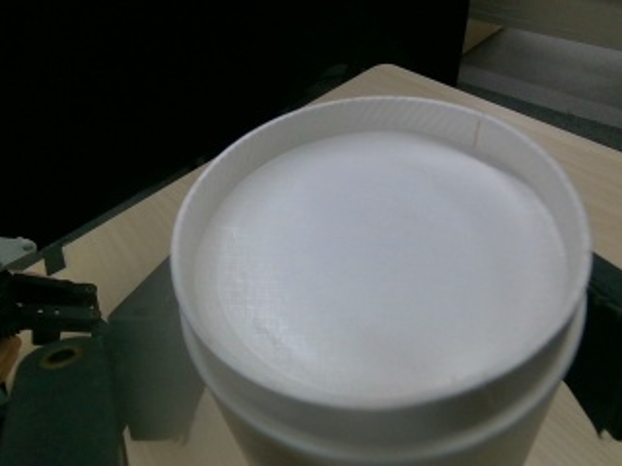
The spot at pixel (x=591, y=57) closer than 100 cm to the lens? no
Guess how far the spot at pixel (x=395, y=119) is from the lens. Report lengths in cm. roughly 9.1 cm
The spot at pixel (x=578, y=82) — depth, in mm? roughly 1658 mm
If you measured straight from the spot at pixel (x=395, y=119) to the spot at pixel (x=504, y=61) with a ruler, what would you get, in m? roughly 2.131 m
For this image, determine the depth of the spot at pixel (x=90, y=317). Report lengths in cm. roughly 31.1 cm
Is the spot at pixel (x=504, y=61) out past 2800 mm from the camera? no
